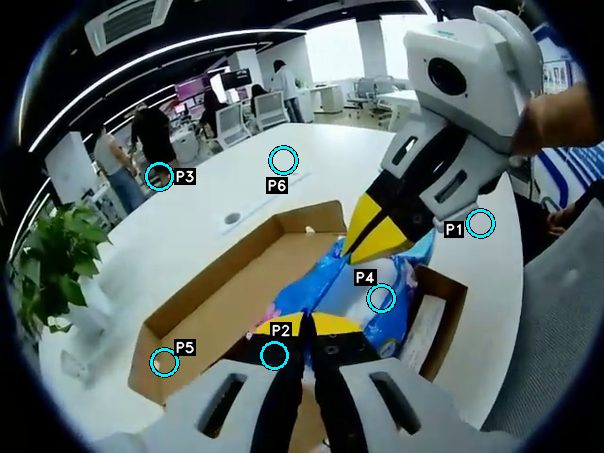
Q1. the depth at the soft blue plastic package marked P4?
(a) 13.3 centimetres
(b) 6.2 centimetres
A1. a

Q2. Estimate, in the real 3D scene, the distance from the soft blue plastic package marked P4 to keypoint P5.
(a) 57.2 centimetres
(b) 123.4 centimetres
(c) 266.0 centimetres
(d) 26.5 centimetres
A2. d

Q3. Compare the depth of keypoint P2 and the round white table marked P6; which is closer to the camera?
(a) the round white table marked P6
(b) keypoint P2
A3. b

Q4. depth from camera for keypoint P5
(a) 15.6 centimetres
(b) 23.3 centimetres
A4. a

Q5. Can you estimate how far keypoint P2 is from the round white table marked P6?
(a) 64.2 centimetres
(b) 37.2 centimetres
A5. a

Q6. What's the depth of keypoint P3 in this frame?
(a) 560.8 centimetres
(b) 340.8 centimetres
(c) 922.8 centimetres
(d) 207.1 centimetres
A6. d

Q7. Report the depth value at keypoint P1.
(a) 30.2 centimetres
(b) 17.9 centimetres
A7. a

